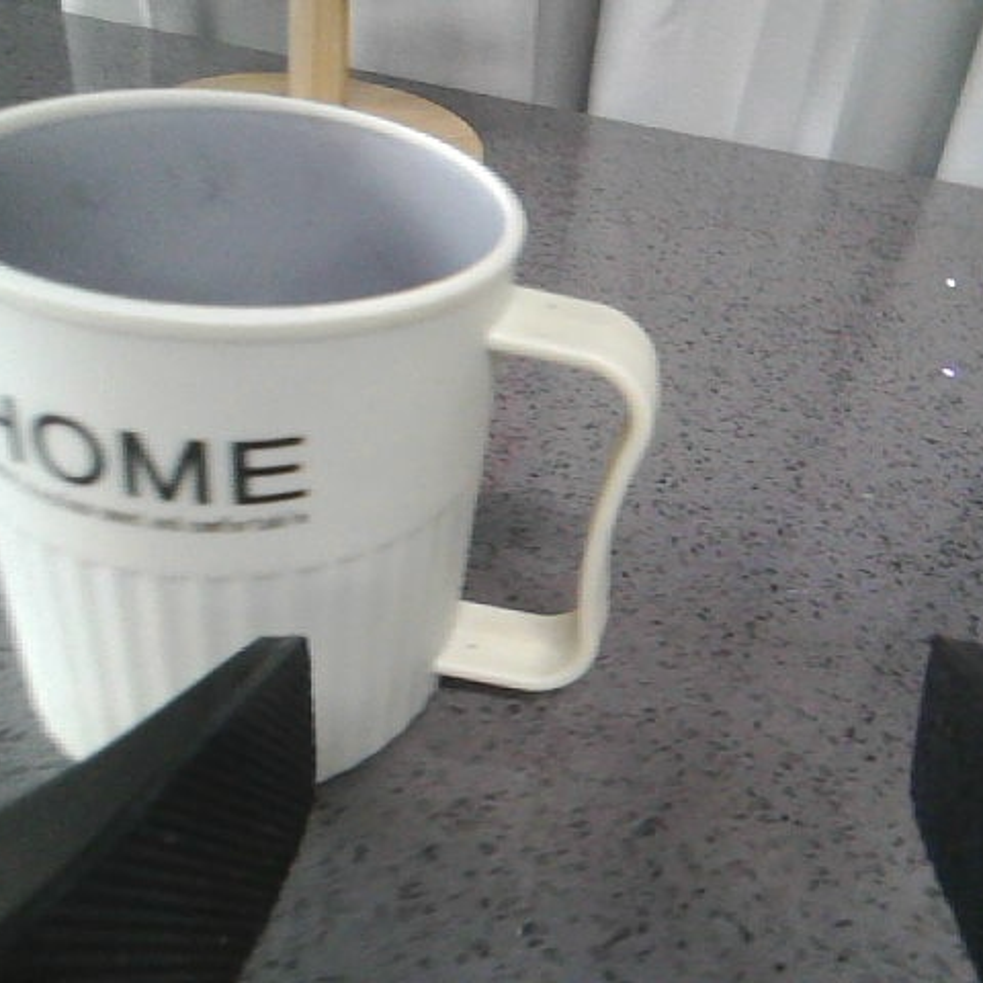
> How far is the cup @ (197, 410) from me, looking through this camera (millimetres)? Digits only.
125
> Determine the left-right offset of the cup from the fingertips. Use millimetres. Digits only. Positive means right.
-54
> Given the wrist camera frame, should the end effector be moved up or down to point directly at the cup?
up
